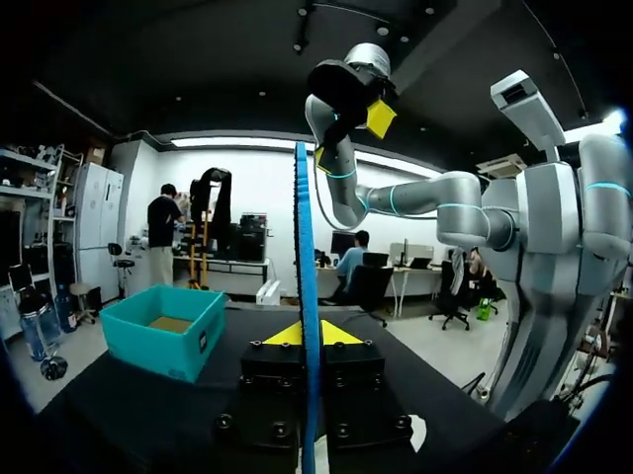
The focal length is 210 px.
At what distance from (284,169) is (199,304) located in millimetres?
2888

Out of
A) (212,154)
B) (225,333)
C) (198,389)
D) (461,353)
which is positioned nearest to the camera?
(198,389)

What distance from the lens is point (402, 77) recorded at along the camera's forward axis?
5.188ft

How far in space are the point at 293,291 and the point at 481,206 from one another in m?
3.08

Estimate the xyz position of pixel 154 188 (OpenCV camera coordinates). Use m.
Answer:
(-2.867, -0.970, 2.849)

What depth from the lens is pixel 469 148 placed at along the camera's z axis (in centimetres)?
310.7

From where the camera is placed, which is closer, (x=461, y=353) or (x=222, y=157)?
(x=461, y=353)

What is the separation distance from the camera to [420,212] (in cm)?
51.5

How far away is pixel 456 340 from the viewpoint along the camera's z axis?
1.90m

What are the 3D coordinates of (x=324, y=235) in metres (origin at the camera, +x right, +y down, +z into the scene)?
(0.162, -0.104, 3.317)

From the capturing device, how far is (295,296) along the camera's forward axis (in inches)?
127.22

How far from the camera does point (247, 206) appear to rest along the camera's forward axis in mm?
3117

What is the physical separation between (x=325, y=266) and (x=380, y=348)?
85.97 inches

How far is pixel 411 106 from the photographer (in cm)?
249.6

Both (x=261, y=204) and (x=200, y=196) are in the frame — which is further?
(x=261, y=204)

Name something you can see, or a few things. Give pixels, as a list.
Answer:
- insole [305,286]

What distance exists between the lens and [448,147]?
325.2 cm

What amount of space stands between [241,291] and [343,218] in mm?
2839
